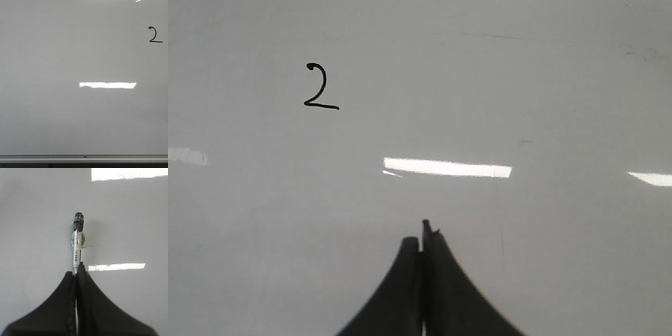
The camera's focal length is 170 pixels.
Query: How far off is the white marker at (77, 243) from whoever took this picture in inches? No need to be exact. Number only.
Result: 14
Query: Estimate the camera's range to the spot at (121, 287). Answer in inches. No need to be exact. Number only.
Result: 14
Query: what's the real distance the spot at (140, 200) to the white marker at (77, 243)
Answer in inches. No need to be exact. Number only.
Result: 7
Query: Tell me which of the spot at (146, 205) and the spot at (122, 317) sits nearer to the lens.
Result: spot at (122, 317)
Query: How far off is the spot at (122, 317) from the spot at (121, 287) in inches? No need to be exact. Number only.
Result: 12
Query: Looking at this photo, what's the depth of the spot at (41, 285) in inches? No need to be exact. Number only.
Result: 14
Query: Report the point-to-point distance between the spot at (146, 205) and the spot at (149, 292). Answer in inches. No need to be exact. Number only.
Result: 8
